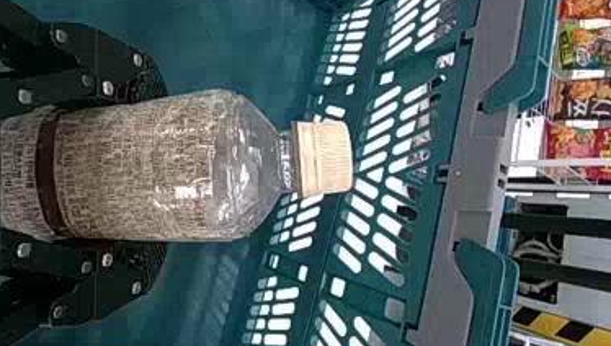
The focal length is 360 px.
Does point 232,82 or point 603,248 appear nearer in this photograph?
point 232,82

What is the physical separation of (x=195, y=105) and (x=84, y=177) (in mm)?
53

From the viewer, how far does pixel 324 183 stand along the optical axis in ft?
0.486

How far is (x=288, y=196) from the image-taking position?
35.9 cm

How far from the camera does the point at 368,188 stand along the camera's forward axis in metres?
0.267

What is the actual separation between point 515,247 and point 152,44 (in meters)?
2.028

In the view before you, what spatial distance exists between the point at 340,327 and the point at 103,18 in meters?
0.312

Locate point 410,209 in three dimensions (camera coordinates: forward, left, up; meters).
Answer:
(0.231, -0.068, -0.024)

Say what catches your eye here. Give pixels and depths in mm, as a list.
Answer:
- bottle [141, 168]: 133 mm

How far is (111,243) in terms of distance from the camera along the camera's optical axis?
0.149 metres

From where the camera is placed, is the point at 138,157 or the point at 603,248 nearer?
the point at 138,157

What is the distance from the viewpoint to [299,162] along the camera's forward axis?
0.475ft

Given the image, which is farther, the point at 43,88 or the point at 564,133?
the point at 564,133

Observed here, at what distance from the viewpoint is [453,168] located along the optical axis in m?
0.208

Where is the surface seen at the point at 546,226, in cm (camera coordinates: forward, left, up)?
(103.3, -69.3, -15.3)

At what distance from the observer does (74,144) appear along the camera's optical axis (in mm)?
141

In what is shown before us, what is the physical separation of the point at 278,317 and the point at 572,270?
1.240 metres

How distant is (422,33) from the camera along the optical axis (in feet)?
0.897
